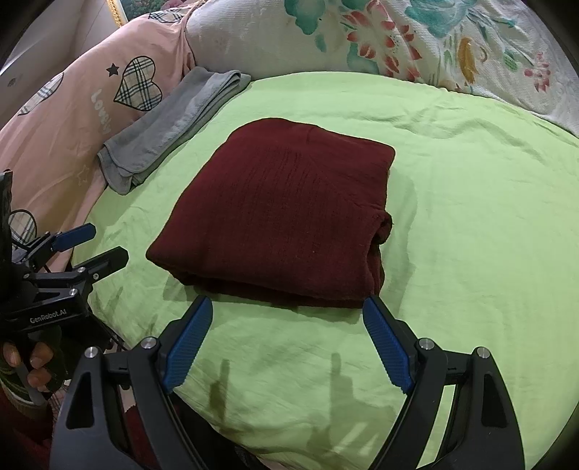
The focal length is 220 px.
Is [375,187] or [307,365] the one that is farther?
[375,187]

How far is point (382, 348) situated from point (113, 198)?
0.619m

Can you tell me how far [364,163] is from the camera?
227 millimetres

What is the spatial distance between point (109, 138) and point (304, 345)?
0.733 metres

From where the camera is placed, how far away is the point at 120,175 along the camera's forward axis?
42.2 centimetres

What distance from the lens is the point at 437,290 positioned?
0.169 meters

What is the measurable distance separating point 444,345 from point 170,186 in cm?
47.7

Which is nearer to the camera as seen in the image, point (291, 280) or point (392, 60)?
point (291, 280)

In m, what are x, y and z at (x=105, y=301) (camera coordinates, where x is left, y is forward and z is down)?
(0.301, 0.267, 0.105)

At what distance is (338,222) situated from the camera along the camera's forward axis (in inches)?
7.34

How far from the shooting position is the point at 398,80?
0.387 metres

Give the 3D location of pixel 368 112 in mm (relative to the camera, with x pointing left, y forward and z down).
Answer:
(-153, 356, -239)

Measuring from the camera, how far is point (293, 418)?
144 mm

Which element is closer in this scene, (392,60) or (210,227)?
(210,227)

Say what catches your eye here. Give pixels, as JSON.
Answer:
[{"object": "pink quilt", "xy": [65, 119]}]

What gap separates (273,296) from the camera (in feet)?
0.682

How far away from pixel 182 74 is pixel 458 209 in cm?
88.1

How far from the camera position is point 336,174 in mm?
218
